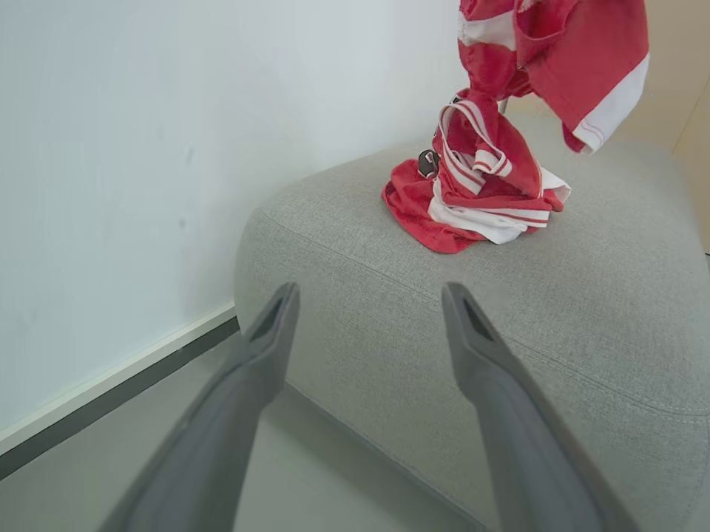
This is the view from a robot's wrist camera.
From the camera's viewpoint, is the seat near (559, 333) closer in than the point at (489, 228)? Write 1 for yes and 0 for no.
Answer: 1
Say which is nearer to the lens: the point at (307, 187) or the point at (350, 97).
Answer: The point at (307, 187)
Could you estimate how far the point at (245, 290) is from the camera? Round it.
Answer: 46 centimetres
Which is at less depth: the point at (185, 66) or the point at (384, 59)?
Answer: The point at (185, 66)
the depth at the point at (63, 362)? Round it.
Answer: 45 centimetres
